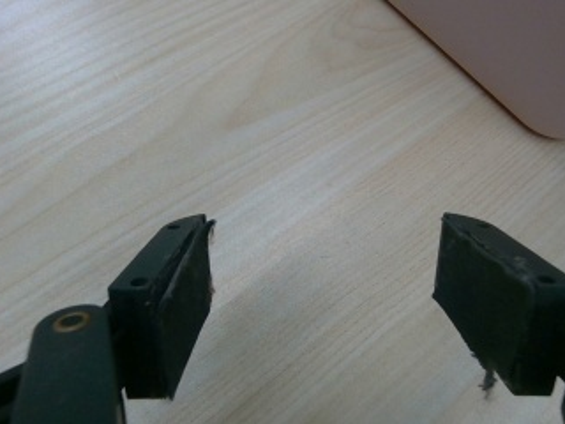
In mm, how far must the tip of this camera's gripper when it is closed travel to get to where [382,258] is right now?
40

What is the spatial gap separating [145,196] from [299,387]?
90 mm

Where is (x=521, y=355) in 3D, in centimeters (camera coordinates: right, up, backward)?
(4.5, -2.7, -6.9)

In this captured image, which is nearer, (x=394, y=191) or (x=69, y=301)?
(x=69, y=301)

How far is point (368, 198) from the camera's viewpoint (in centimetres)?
15.3

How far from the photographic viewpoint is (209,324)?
0.434ft

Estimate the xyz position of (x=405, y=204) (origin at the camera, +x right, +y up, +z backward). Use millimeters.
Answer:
(50, 3, -153)

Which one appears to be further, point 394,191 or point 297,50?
point 297,50

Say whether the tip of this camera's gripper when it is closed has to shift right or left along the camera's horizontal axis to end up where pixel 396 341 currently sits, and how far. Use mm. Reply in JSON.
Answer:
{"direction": "right", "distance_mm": 25}

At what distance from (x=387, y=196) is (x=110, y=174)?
0.111m

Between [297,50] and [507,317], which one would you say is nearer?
[507,317]

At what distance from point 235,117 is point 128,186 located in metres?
0.053

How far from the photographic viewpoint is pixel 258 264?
0.141 m

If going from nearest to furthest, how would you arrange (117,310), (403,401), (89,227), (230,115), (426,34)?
(117,310) → (403,401) → (89,227) → (230,115) → (426,34)

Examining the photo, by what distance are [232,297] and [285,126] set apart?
0.076m

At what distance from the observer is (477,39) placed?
0.169 meters

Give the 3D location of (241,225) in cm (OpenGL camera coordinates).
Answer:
(-1.6, -0.5, -14.7)

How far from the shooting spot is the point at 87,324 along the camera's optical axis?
65 mm

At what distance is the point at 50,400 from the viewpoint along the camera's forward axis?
0.051 meters

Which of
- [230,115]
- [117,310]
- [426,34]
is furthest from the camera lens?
[426,34]

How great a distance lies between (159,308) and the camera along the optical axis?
0.070 meters

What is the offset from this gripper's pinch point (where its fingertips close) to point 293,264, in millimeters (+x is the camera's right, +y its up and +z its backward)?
(-10, -13, -29)

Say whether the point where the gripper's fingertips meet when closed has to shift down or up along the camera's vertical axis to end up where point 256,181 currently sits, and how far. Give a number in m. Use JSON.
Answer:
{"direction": "up", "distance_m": 0.019}

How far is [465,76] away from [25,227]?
201mm

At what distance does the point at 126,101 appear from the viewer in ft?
0.552

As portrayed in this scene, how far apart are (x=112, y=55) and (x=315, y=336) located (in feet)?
0.505

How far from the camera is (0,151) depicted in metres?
0.156
